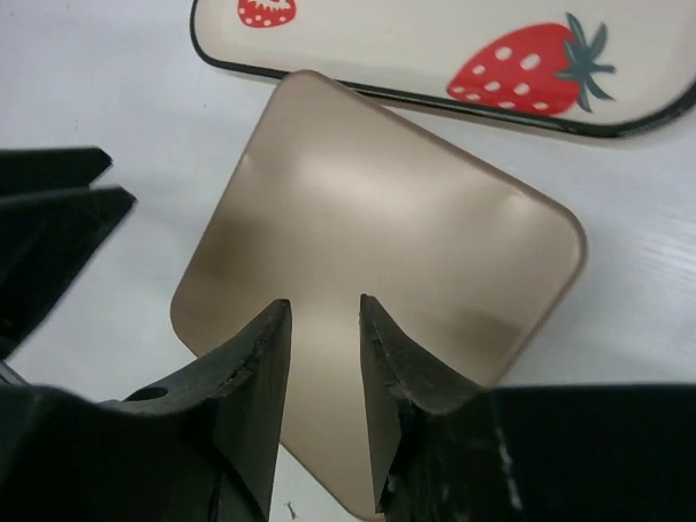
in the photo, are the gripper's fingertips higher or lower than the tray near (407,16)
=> lower
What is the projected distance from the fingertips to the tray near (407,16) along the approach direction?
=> roughly 21.8 centimeters
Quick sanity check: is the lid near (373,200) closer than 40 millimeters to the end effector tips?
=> no
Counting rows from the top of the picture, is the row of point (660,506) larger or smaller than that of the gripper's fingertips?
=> larger
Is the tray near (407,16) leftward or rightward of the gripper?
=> right
